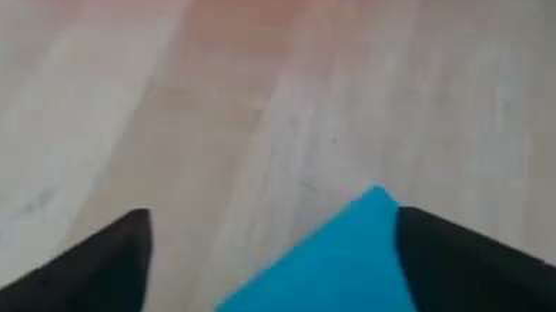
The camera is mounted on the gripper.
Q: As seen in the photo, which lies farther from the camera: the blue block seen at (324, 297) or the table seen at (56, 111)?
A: the table
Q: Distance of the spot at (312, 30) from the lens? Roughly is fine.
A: ~19 cm
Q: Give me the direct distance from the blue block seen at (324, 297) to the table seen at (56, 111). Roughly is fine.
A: ~12 cm
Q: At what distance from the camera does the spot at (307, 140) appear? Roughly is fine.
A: ~17 cm
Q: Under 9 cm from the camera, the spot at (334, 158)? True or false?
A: false
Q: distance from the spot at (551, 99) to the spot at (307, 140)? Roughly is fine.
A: ~9 cm
